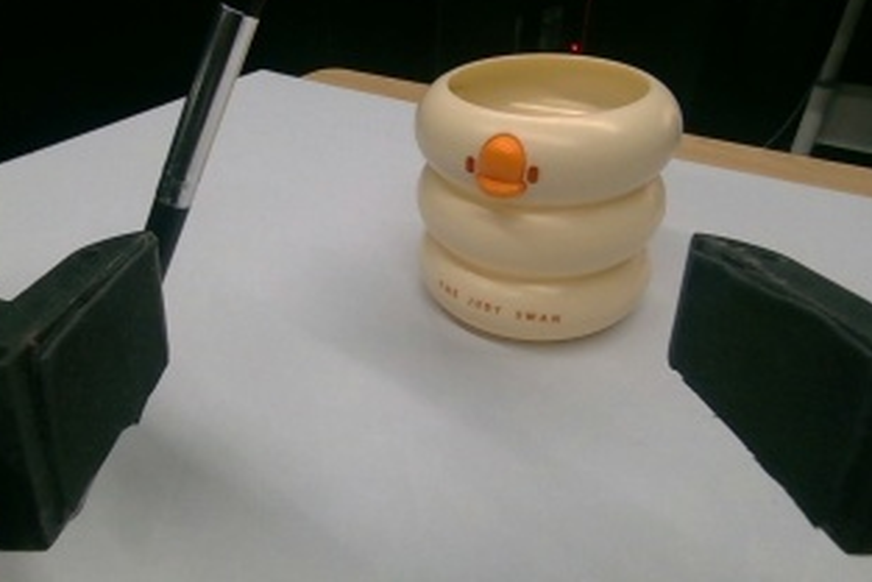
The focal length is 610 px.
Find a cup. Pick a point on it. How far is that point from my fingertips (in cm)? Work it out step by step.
Where the fingertips would meet: pixel (417, 282), depth ≈ 11.2 cm
Cup: pixel (550, 129), depth ≈ 20.4 cm
Ahead = object depth - fingertip depth = 20.4 - 11.2 = 9.2 cm
Right of the fingertips ≈ 5.2 cm
Down from the fingertips ≈ -4.6 cm
Total distance = √(ahead² + right² + down²) = √(9.2² + 5.2² + (-4.6)²) = 11.5 cm
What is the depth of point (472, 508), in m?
0.194
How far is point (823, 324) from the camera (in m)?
0.069
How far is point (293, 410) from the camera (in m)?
0.233
